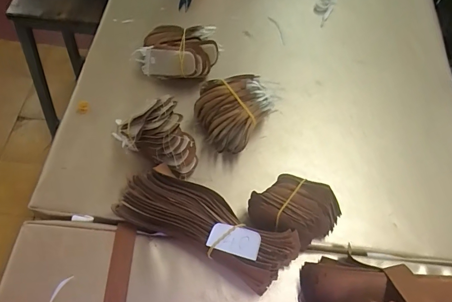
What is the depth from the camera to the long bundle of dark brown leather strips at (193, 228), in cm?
35.5
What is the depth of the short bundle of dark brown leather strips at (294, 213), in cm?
36.3
